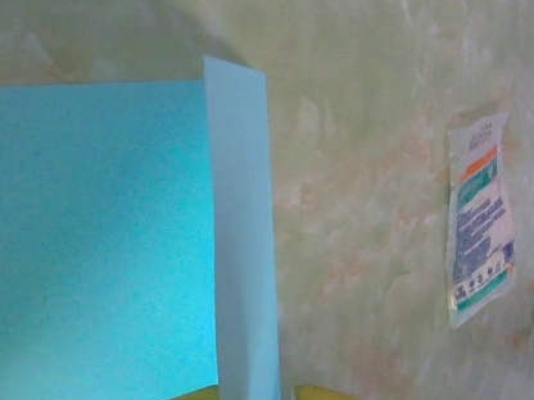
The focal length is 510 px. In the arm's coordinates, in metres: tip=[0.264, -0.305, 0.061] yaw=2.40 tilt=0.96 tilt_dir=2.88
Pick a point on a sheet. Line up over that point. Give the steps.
Sheet: at (66, 260)
Going straight down, the gripper lands at: (121, 328)
Gap right in the picture ≈ -0.013 m
Gap up in the picture ≈ 0.019 m
Picture right, in the arm's axes = (cos(yaw), sin(yaw)) = (cos(2.40), sin(2.40)) = (-0.737, 0.675)
Picture up, in the arm's axes = (-sin(yaw), cos(yaw)) = (-0.675, -0.737)
Move = gap right * picture right + gap up * picture up = -0.013 * (-0.737, 0.675) + 0.019 * (-0.675, -0.737) = (-0.003, -0.023) m
Goal = tip + move = (0.264, -0.305) + (-0.003, -0.023) = (0.261, -0.328) m
Distance to move = sqrt((-0.003)^2 + (-0.023)^2) = 0.023 m
Lined up already (within 0.02 m)? 0.023 >= 0.02, so no
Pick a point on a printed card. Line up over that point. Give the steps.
Printed card: at (483, 216)
Going straight down, the gripper lands at: (121, 328)
Gap right in the picture ≈ 0.266 m
Gap up in the picture ≈ 0.008 m
Picture right, in the arm's axes = (cos(yaw), sin(yaw)) = (cos(2.40), sin(2.40)) = (-0.737, 0.675)
Picture up, in the arm's axes = (-sin(yaw), cos(yaw)) = (-0.675, -0.737)
Move = gap right * picture right + gap up * picture up = 0.266 * (-0.737, 0.675) + 0.008 * (-0.675, -0.737) = (-0.201, 0.174) m
Goal = tip + move = (0.264, -0.305) + (-0.201, 0.174) = (0.063, -0.131) m
Distance to move = sqrt((-0.201)^2 + 0.174^2) = 0.266 m
Lined up already (within 0.02 m)? 0.266 >= 0.02, so no
